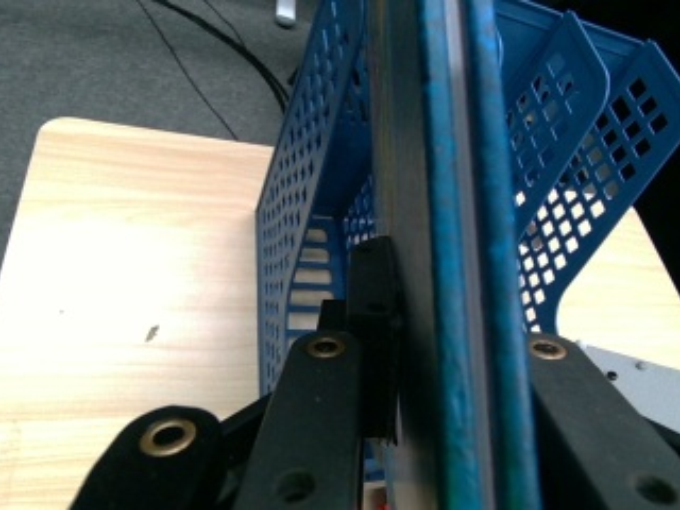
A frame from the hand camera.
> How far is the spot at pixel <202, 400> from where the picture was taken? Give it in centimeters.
Approx. 36.8 cm
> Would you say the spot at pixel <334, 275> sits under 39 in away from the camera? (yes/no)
Yes
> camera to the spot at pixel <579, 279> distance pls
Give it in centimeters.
Approx. 57.3 cm
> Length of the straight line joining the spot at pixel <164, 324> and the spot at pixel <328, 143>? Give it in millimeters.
Approx. 225 mm
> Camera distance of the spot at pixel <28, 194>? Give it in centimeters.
Approx. 40.6 cm
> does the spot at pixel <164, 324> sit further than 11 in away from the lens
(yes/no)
Yes
